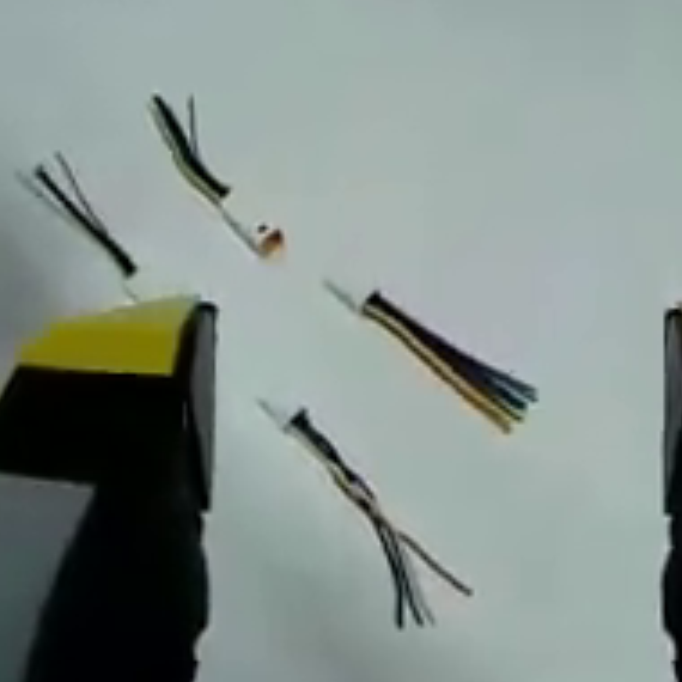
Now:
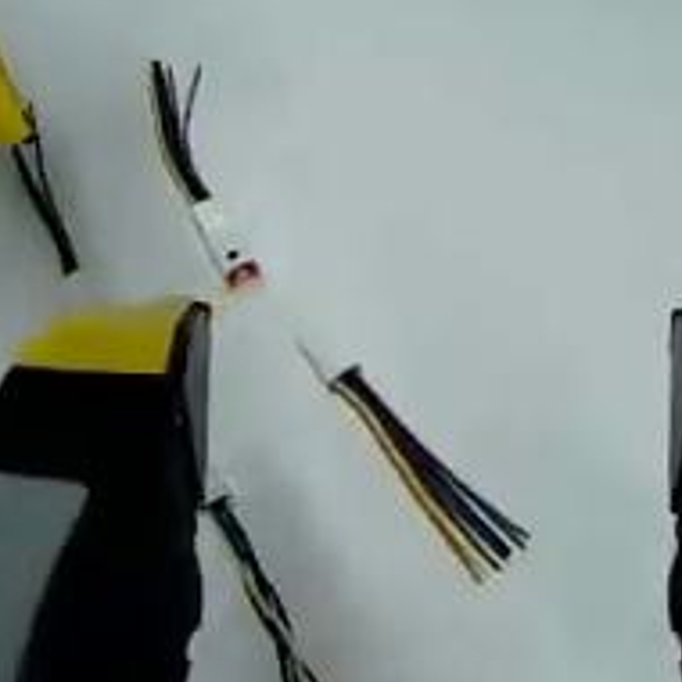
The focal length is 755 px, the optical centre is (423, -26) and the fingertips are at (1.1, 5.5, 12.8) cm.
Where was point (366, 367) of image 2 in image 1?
[385, 291]
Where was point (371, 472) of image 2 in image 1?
[404, 366]
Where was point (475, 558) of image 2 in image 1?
[501, 415]
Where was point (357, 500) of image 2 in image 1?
[400, 390]
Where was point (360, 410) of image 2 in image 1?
[388, 324]
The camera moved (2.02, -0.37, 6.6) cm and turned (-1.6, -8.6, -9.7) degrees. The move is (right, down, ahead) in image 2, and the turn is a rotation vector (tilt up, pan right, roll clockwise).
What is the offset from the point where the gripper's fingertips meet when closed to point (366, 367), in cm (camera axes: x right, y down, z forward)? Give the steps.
Same point in image 1: (385, 291)
Lens distortion: too large to triangulate
Estimated depth ≈ 18.3 cm
Right of the camera ≈ -1.5 cm
Down from the camera ≈ 10.6 cm
From the fingertips = (right, down, depth) - fingertips = (-1.5, 10.6, 18.3) - (1.1, 5.5, 12.8) = (-2.6, 5.1, 5.5) cm
Between the fingers? no
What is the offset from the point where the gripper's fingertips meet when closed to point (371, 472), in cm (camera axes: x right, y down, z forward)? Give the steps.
Same point in image 1: (404, 366)
Lens distortion: too large to triangulate
Estimated depth ≈ 16.0 cm
Right of the camera ≈ -1.3 cm
Down from the camera ≈ 12.6 cm
From the fingertips = (right, down, depth) - fingertips = (-1.3, 12.6, 16.0) - (1.1, 5.5, 12.8) = (-2.4, 7.1, 3.2) cm
Between the fingers? no
